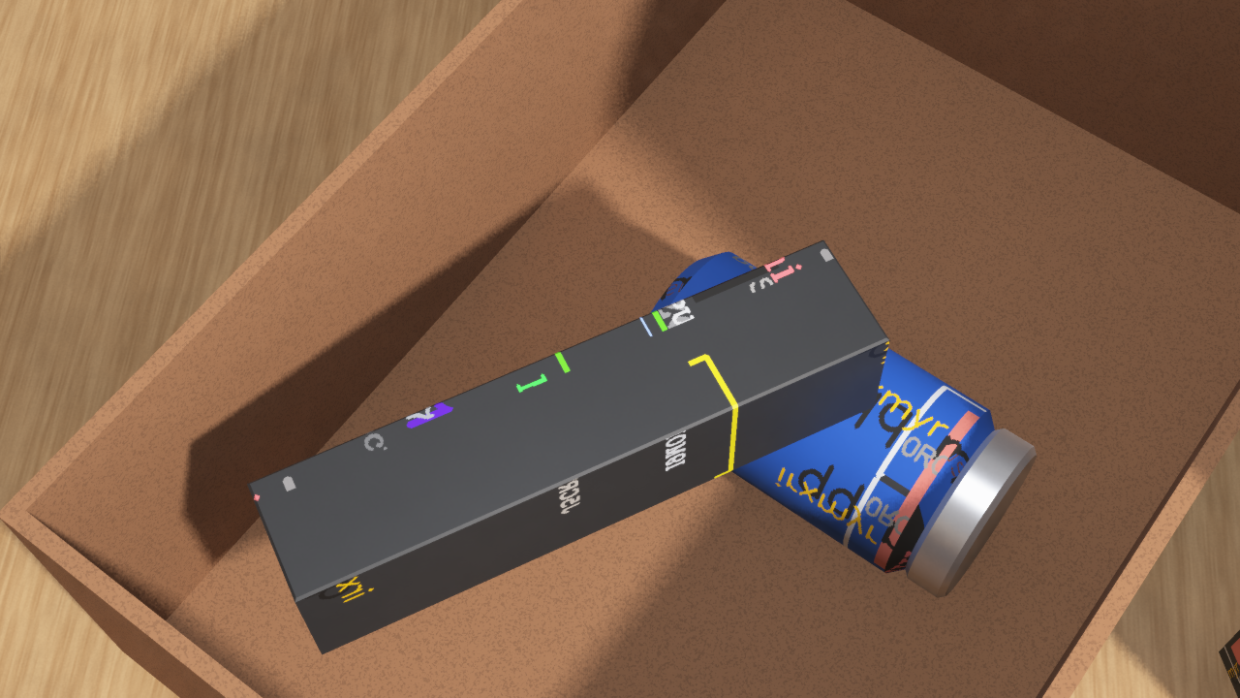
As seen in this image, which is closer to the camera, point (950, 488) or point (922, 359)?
point (950, 488)

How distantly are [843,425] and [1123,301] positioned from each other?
5.93 inches

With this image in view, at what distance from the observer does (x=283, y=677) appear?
550 mm

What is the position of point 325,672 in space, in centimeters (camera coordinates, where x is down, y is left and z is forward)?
(10.7, 9.8, 55.0)

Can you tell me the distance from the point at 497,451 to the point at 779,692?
0.465 ft

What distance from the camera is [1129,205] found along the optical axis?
0.629 m

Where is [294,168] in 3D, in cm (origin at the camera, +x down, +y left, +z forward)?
(-7.1, 12.8, 65.0)

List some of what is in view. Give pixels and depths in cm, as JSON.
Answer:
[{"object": "box", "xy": [570, 444], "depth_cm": 46.9}]

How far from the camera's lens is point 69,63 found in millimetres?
677

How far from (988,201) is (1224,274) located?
90 mm

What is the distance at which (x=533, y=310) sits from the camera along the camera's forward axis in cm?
61.4

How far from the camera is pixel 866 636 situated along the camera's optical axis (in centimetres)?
55.2

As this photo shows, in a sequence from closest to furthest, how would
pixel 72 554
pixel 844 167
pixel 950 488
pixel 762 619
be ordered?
pixel 72 554
pixel 950 488
pixel 762 619
pixel 844 167

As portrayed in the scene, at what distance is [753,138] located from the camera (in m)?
0.648

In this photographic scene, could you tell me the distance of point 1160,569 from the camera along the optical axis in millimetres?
564

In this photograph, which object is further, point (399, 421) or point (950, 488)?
point (950, 488)

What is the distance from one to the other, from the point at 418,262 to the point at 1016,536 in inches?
8.90

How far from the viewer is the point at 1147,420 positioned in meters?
0.587
